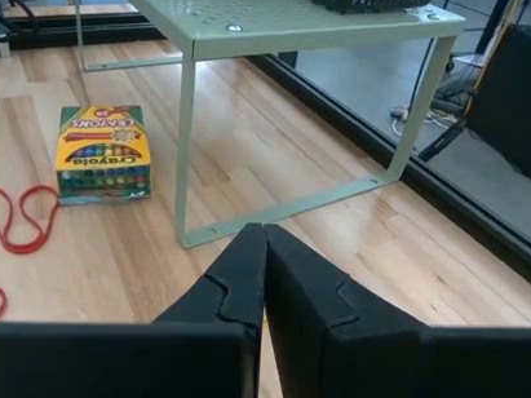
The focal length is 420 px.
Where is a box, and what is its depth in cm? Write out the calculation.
Position in the image: (105, 160)
Opposite edges: (57, 155), (149, 155)
Apparent size = 149 - 57 = 92 px
Actual size ≈ 7.1 cm
Distance = focal length × actual size / apparent size = 420 × 7.1 / 92 = 32.4 cm
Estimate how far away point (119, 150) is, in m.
0.345
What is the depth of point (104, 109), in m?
0.393
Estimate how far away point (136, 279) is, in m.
0.276
